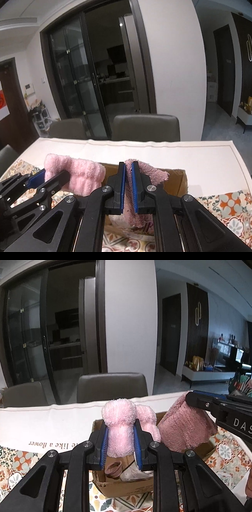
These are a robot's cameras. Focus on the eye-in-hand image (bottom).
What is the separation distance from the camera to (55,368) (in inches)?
115.05

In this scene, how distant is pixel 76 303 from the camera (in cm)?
243.7

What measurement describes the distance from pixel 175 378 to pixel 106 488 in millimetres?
2847

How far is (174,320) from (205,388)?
5.785ft

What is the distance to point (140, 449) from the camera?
0.070 metres

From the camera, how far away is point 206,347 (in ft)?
7.486

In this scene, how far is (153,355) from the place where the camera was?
1381 millimetres

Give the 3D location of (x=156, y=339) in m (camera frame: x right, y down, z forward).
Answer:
(0.359, -0.549, 1.299)

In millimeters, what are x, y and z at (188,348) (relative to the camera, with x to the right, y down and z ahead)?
(1356, -820, 2235)

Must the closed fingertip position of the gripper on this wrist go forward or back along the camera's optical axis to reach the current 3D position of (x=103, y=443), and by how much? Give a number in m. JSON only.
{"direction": "back", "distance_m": 0.052}

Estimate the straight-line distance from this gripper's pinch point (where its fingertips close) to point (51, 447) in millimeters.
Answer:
353

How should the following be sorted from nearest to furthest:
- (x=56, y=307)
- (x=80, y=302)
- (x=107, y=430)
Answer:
(x=107, y=430) < (x=80, y=302) < (x=56, y=307)

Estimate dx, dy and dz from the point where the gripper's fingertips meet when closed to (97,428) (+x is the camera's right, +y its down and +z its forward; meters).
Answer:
(-0.057, 0.054, 0.122)

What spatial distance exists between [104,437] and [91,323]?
141.3 cm

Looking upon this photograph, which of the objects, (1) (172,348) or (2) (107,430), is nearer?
(2) (107,430)

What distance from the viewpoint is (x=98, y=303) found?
100.5 cm

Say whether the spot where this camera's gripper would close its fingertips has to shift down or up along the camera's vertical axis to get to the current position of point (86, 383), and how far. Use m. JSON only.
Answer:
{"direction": "up", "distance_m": 0.055}

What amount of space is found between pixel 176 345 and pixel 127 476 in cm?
294.8

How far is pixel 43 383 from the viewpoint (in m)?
1.379

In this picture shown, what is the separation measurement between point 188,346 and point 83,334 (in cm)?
208.1

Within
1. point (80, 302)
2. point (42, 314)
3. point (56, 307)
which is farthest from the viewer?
point (56, 307)

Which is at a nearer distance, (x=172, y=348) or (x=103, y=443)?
(x=103, y=443)

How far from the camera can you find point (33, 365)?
1.227 m

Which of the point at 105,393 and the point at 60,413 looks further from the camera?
the point at 105,393

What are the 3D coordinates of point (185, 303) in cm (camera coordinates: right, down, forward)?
(128.6, -179.4, 186.5)

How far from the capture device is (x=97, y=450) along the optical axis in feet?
0.225

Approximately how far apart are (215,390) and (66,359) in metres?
3.778
